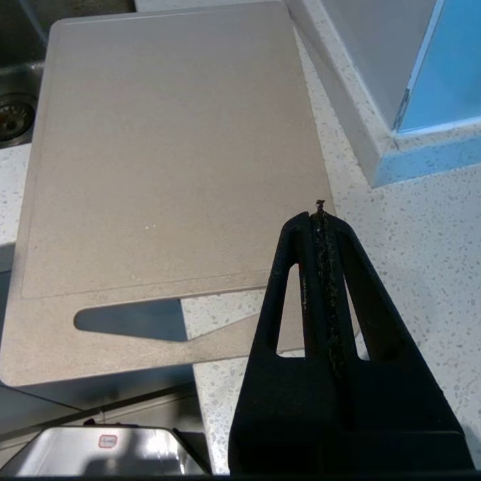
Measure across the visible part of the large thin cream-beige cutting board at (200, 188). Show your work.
Physical span ≈ 24.9 cm
Edge pixels: (23, 204), (326, 178)
Apparent span = √((326 - 23)² + (204 - 178)²) = 304 px
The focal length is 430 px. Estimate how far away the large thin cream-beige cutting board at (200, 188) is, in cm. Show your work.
Depth = focal length × physical span / apparent span = 430 × 24.9 / 304 = 35.2 cm
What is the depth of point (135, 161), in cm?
36.0
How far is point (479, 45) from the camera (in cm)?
25.8
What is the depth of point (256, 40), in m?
0.42
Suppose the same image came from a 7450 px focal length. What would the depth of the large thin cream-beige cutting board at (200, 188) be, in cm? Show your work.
Depth = focal length × physical span / apparent span = 7450 × 24.9 / 304 = 610.2 cm
